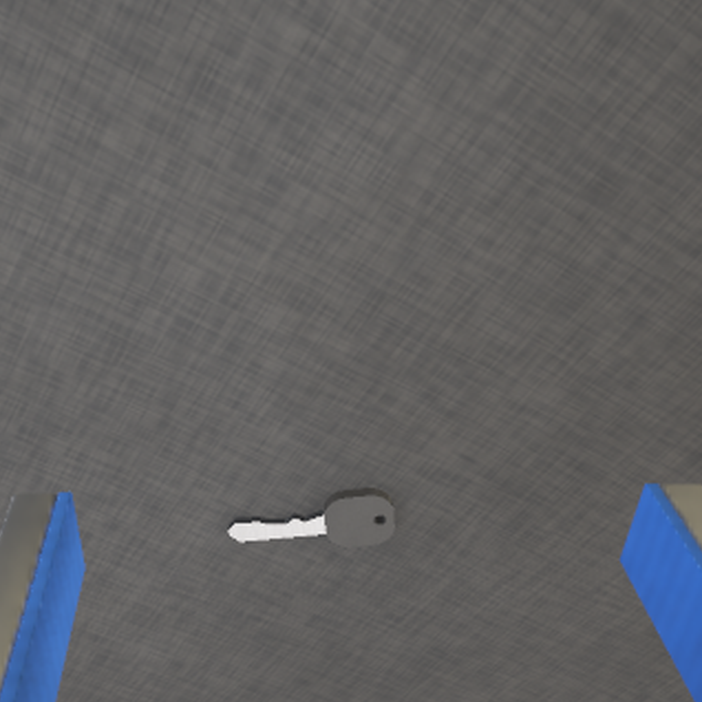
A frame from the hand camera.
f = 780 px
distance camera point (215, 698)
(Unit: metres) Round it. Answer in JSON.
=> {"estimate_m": 0.29}
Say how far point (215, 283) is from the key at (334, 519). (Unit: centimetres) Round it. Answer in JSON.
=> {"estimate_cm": 9}
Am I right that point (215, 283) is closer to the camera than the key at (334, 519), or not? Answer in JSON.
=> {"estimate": true}
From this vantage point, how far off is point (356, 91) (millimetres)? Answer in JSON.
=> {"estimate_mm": 174}
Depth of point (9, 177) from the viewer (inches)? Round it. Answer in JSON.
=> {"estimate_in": 7}
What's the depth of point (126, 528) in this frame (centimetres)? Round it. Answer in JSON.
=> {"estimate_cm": 24}
